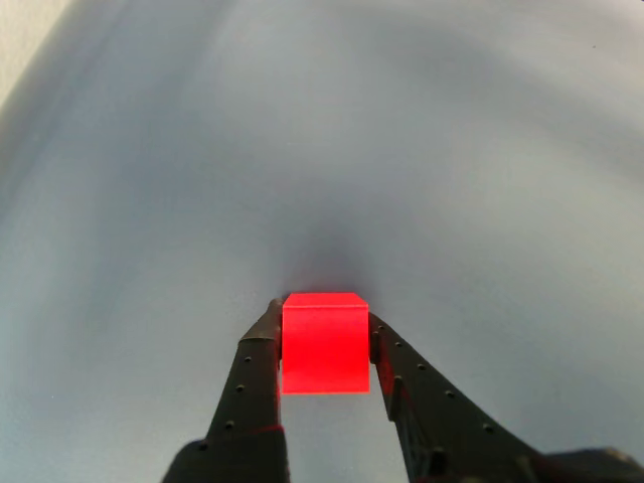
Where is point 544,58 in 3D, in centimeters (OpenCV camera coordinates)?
(13.3, -10.6, 14.0)

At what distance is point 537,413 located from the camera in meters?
0.142

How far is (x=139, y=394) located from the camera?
0.432 ft

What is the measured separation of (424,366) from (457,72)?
0.508ft

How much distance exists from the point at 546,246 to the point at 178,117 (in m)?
0.220

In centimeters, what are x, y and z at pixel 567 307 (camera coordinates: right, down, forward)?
(14.7, 3.8, 14.3)

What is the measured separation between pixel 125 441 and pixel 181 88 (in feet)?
0.630

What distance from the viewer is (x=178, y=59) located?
13.3cm

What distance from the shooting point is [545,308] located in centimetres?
14.3

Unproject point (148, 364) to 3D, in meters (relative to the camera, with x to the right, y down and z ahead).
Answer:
(-0.089, 0.066, 0.133)

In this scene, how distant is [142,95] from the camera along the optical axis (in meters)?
0.132

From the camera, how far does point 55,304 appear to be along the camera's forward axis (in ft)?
0.422

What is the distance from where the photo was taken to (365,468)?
13.6 cm

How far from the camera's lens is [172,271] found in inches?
5.31

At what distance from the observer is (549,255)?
143mm

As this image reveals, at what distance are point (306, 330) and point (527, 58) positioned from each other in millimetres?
194

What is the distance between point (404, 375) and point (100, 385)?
0.155 m

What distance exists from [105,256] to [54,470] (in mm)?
119
